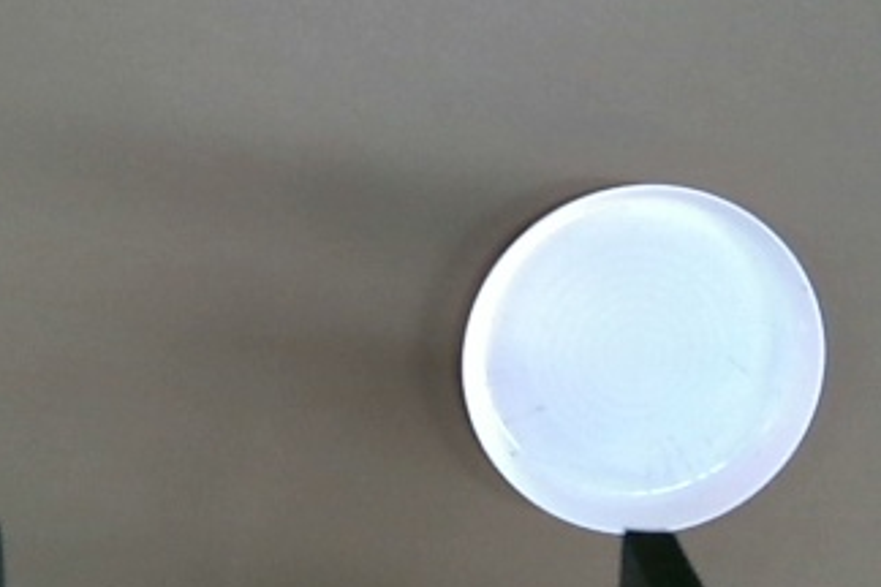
[request] Ignoring left-right and up-down, how far ahead of the fingers along the gripper's pointing direction is the pale pink plate @ (643, 360) (mm)? Leave out the unit.
[reply] 378
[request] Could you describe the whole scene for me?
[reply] A round white plate with a raised rim sits on the right side of a plain grey-brown surface, with soft shadows stretching to its left. A dark piece, probably part of the gripper, pokes in at the bottom edge by the plate's rim. The rest of the surface is bare.
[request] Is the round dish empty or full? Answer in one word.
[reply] Empty
[request] Which direction and how far sideways to align the fingertips with the pale pink plate @ (643, 360) (mm)? Leave out the unit. Count right as positive.
[reply] +147
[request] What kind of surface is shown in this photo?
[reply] A plain, flat grey-brown surface
